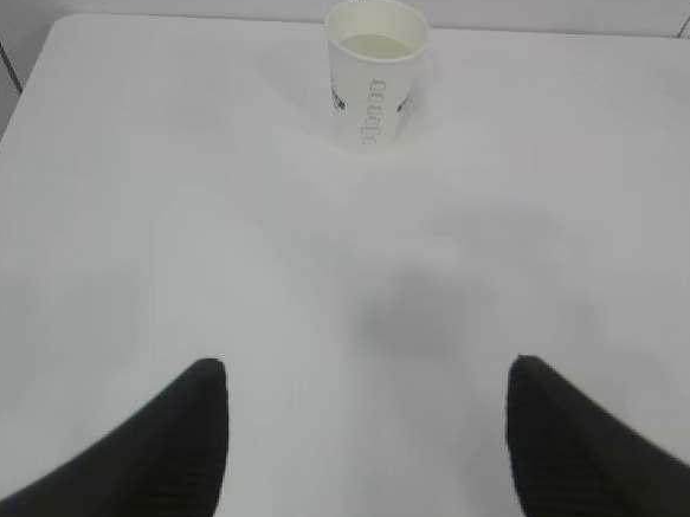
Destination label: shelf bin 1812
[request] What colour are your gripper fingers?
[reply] Black
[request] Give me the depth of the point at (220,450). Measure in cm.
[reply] Around 11.4 cm.
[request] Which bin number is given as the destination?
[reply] Bin 1812
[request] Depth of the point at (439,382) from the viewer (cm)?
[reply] That's 33.5 cm.
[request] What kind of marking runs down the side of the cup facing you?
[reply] A column of small outlined shapes
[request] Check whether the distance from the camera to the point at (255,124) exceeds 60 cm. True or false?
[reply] false
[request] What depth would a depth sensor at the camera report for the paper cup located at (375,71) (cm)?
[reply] Close to 38.5 cm.
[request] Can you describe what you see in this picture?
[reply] A white cup stands near the far edge of a pale, slightly shiny tabletop, with two dark gripper fingers showing at the bottom corners.
